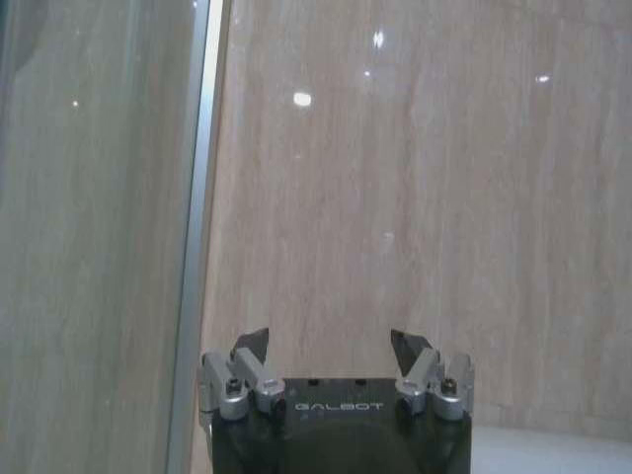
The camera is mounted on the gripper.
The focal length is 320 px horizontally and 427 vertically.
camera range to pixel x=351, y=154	602 mm
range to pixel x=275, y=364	581 mm
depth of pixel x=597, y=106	635 mm
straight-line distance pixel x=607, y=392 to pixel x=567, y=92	443 mm
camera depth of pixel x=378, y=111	610 mm
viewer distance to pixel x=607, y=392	605 mm
